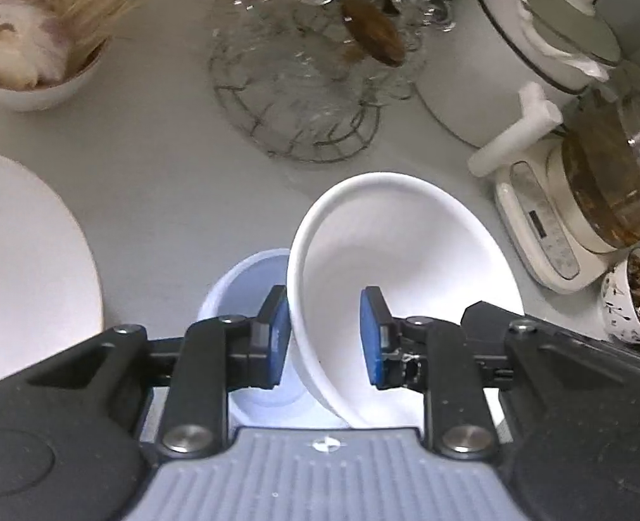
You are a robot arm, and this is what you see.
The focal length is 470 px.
What's the depth of pixel (240, 236) in this frame?
A) 10.6 cm
B) 62.2 cm
C) 19.1 cm
D) 34.5 cm

D)

How much distance separates the camera from pixel (142, 132)?
A) 17.3 cm
B) 33.4 cm

B)

What's the depth of pixel (620, 35) in this frame?
A) 39.4 cm
B) 77.1 cm

B)

Please tell me whether pixel (46, 257) or pixel (253, 248) is farther from the camera.
A) pixel (253, 248)
B) pixel (46, 257)

A)

Need depth of pixel (608, 131) from the camera.
A) 20.8 cm
B) 41.9 cm
C) 10.4 cm

B)

What's the spatial distance between pixel (608, 131) and pixel (142, 132)?
A) 80.3 cm
B) 24.7 cm
C) 44.6 cm

C)

